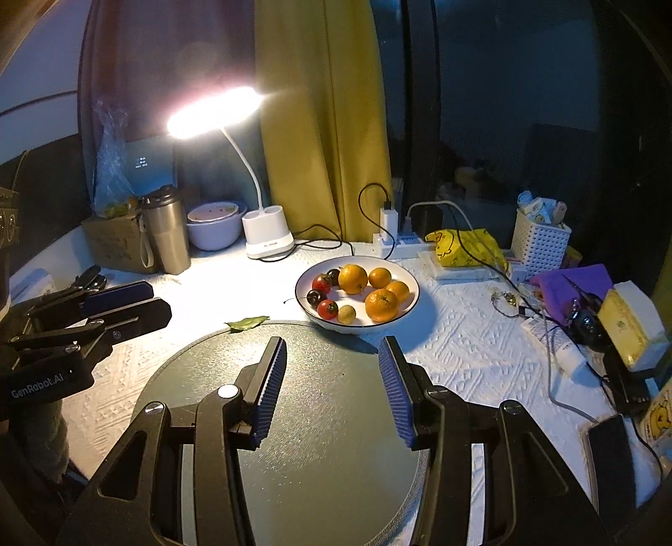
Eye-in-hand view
If the small yellow fruit near column 379, row 277 tows the desk lamp behind it, which way is the pair heading in the image, right or left? right
Sweeping a vertical line from the image's left edge toward its right, would it reach the desk lamp before the orange near column 381, row 304? yes
Would the orange near column 381, row 304 need a longer hook than the desk lamp to pull it in to the camera? no
Suppose you skip the desk lamp except when it is farther from the camera than the orange near column 381, row 304. Do you skip the desk lamp? no
